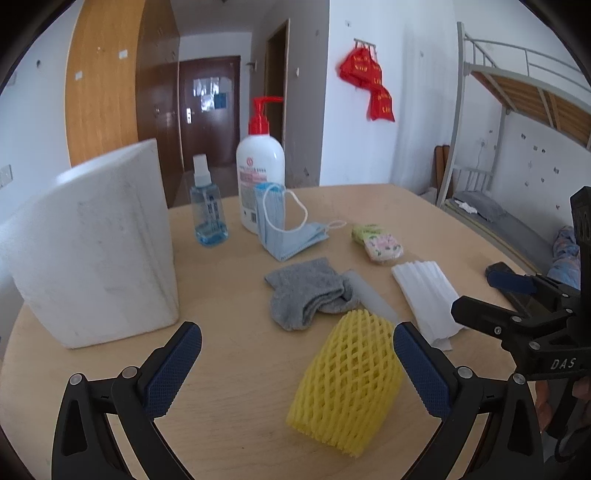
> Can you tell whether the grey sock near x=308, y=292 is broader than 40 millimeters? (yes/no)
yes
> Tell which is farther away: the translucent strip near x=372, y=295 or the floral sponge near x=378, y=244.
the floral sponge
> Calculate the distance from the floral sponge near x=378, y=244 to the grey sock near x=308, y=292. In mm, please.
about 130 millimeters
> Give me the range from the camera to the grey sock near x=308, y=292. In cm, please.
about 21.7 centimeters
